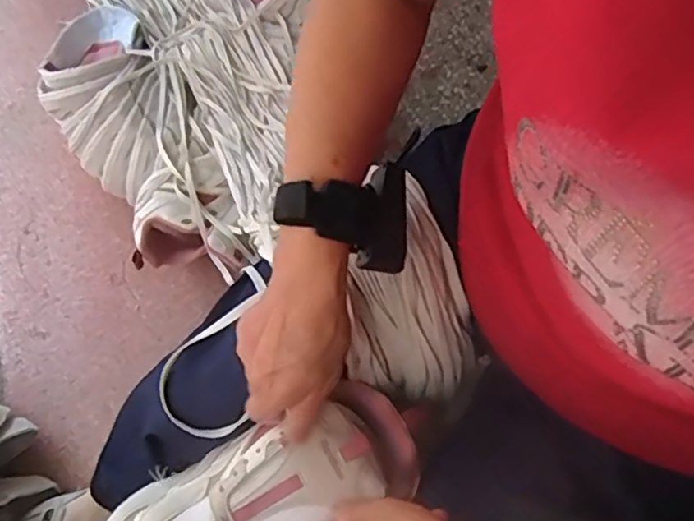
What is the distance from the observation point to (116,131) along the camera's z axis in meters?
0.89

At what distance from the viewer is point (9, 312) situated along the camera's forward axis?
949 millimetres

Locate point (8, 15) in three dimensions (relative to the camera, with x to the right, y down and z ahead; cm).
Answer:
(-62.1, -45.0, 113.4)

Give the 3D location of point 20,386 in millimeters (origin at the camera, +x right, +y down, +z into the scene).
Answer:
(-489, 189, 908)

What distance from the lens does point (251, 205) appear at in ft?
2.54

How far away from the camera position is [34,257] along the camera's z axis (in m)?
0.97

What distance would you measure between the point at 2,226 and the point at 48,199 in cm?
8.6

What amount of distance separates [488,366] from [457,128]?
0.681 feet

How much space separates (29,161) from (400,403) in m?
0.82

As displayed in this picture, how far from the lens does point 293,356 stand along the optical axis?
40.5cm

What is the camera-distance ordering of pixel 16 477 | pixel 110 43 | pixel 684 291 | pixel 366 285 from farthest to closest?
pixel 110 43 > pixel 16 477 > pixel 366 285 > pixel 684 291

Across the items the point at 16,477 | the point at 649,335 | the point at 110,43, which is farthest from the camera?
the point at 110,43

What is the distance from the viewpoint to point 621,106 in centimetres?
22.7

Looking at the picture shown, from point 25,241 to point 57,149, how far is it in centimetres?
16.6

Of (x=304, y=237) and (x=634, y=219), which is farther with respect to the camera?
(x=304, y=237)

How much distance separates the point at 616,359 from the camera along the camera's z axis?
13.33 inches

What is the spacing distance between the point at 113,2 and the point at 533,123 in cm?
106.0

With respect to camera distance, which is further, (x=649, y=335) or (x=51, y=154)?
(x=51, y=154)

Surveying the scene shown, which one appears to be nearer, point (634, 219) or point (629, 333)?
point (634, 219)

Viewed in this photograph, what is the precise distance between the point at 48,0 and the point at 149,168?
20.83 inches

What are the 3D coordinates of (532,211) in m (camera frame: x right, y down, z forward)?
(0.083, -0.022, 0.298)

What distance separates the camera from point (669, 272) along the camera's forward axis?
24.2 centimetres

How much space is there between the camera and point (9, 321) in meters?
0.94
